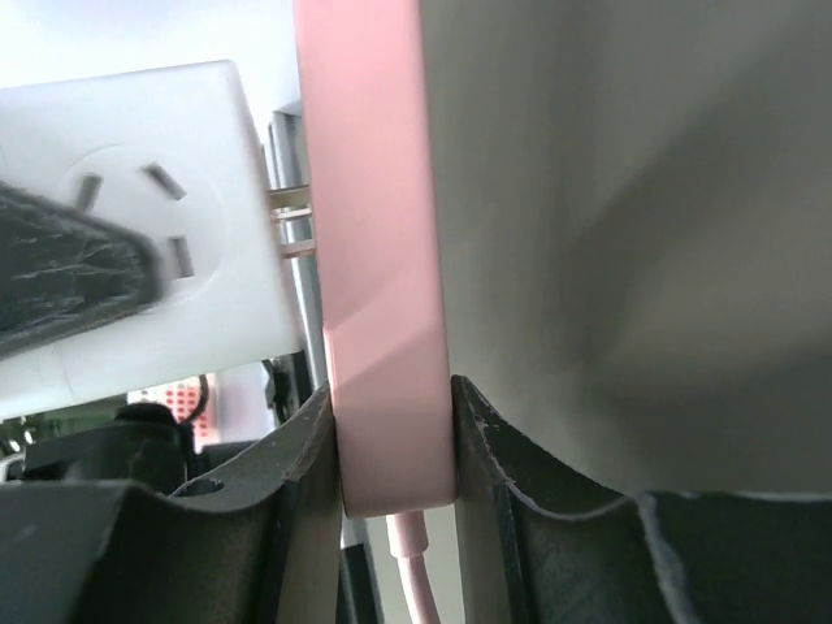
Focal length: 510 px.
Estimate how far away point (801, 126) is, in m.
0.089
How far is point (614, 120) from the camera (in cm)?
12.4
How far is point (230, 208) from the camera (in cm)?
9.3
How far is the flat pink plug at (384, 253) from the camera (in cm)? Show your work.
Physical size: about 2.5 cm
Opposite edges: (318, 259), (436, 249)
Apparent size = sqrt((436 - 318)^2 + (259 - 249)^2) = 118 px
Distance = focal length * physical size / apparent size = 510 * 2.5 / 118 = 10.8 cm
